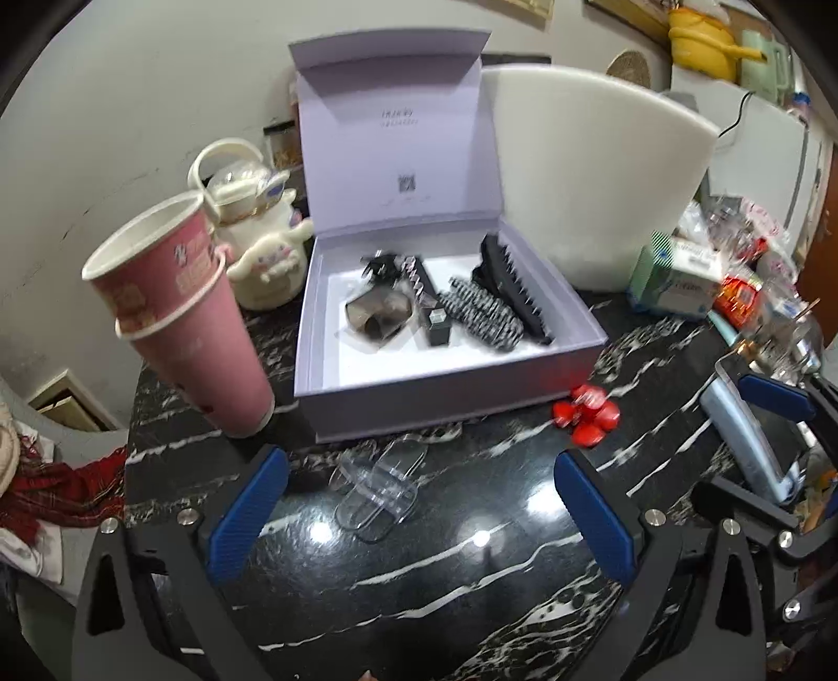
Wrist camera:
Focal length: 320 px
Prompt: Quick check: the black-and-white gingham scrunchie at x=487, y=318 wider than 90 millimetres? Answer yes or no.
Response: no

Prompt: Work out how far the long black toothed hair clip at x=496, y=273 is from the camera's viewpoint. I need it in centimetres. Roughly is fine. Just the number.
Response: 29

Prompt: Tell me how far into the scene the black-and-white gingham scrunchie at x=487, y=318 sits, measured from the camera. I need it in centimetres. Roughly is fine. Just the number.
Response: 28

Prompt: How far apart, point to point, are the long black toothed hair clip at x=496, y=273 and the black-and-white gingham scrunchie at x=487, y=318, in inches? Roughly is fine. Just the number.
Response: 2

